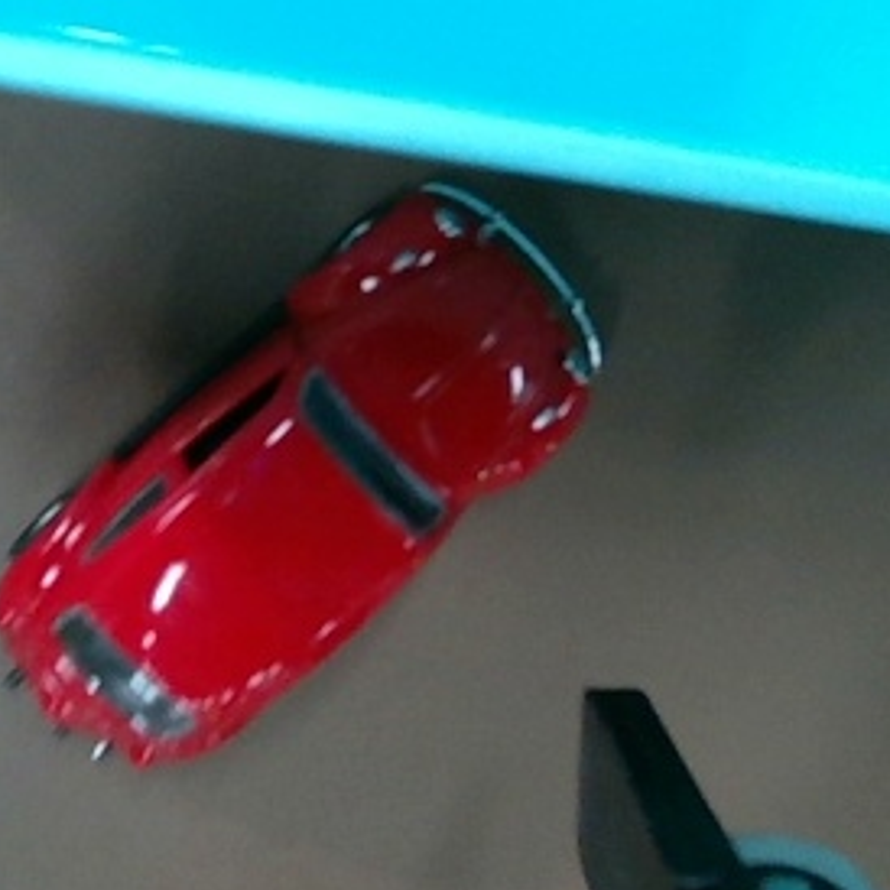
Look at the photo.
Tell me how wide the little car is. Reply in plain English.

I'd put it at 46 mm.

depth from camera for the little car
Reply in plain English.

Somewhere near 197 mm.

What is the longest dimension of the little car? Reply in plain English.

110 mm end to end.

